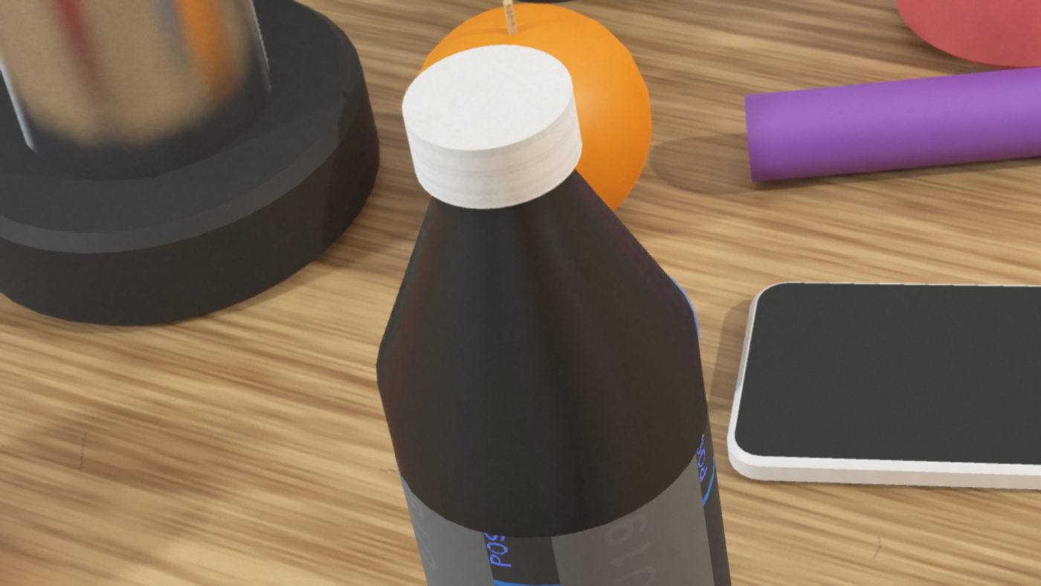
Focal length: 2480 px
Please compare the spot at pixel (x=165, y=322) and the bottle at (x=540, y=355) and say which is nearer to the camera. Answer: bottle at (x=540, y=355)
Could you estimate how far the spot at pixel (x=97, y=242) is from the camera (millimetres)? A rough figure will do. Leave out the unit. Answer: 686
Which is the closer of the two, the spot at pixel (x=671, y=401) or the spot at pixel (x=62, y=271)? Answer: spot at pixel (x=671, y=401)
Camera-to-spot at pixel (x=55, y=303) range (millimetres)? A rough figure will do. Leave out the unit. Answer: 705
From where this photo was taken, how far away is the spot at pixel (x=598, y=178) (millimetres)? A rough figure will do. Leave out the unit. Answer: 677
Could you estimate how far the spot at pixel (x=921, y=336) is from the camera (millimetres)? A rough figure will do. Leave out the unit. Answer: 646
